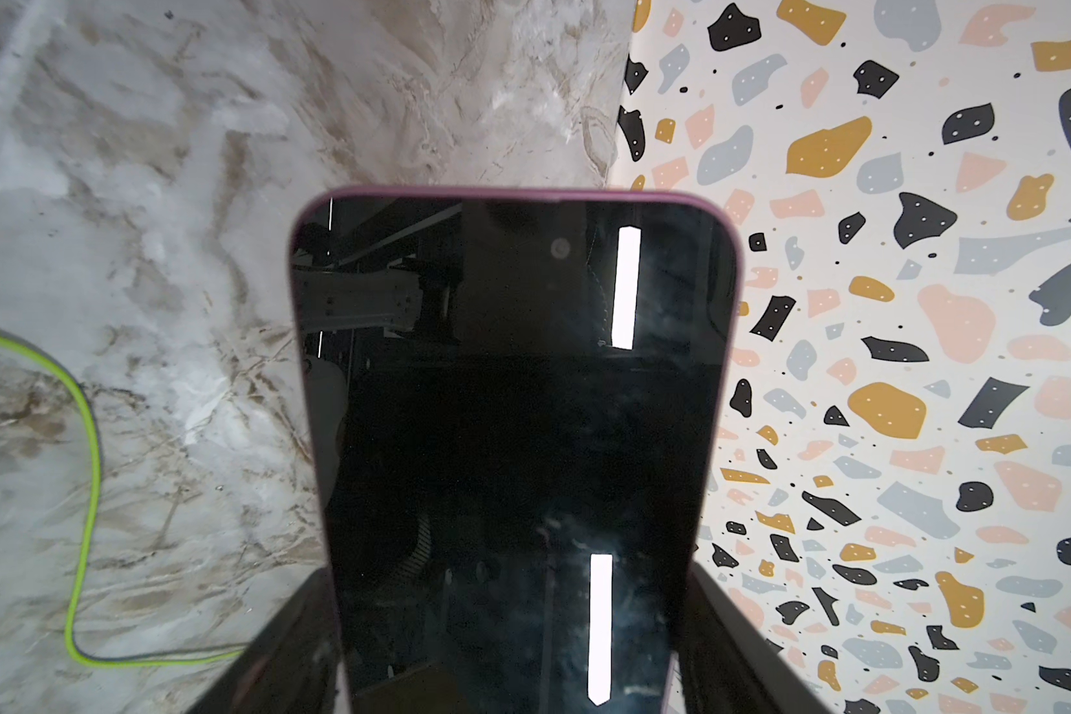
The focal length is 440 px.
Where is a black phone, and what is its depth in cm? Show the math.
Pixel: (517, 324)
Edge pixels: (314, 451), (710, 451)
Size in the image = 710 − 314 = 396 px
Actual size ≈ 6.9 cm
Depth = focal length × actual size ÷ size in the image = 440 × 6.9 ÷ 396 = 7.7 cm
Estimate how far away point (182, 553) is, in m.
0.227
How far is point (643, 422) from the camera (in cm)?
7.4
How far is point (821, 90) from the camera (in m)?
0.365
